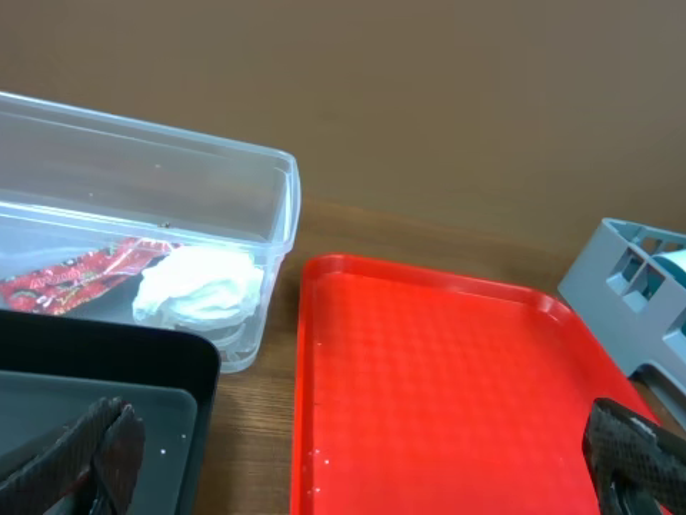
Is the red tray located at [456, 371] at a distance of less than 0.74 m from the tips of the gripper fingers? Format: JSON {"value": true}
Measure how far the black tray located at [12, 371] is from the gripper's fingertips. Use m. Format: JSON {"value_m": 0.284}
